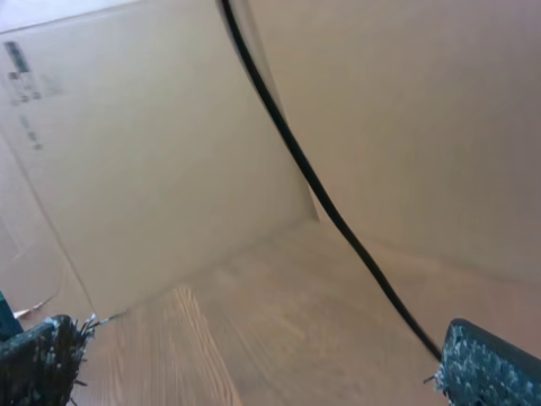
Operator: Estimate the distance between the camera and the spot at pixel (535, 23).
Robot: The spot at pixel (535, 23) sits about 13.5 inches away.
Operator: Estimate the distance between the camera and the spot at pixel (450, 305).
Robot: Looks like 19.4 inches.
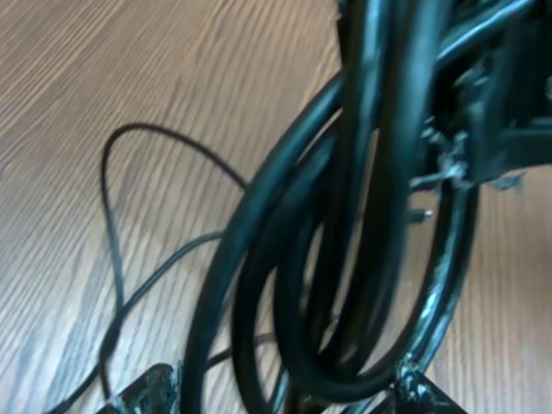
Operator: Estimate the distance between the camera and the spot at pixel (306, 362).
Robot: The spot at pixel (306, 362) sits about 4.5 inches away.
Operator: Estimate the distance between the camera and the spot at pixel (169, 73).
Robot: Looks like 18.8 inches.
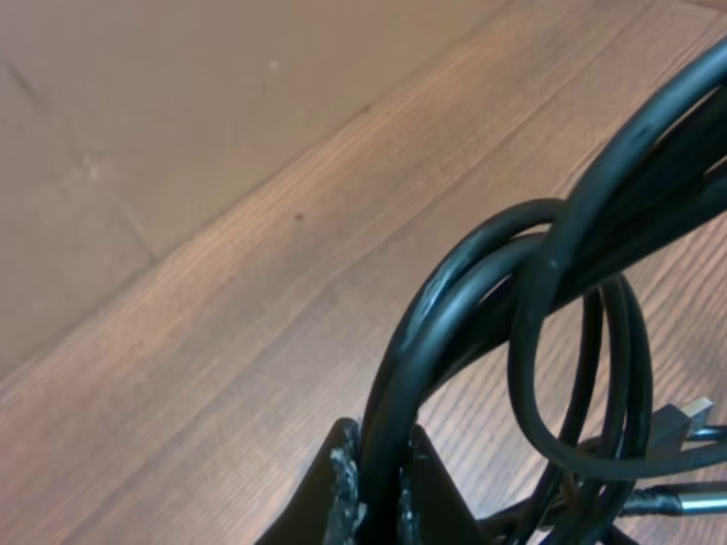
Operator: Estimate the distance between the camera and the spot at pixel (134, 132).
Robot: The spot at pixel (134, 132) sits about 16.5 inches away.
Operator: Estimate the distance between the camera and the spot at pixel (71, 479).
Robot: Looks like 14.6 inches.
